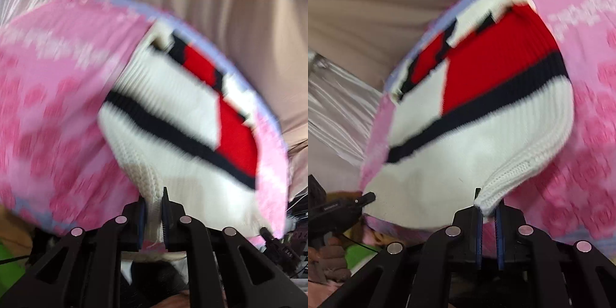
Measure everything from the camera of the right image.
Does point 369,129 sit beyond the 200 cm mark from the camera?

no

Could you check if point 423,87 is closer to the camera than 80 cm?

yes

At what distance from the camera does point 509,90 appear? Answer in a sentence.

It's roughly 20.2 cm from the lens.

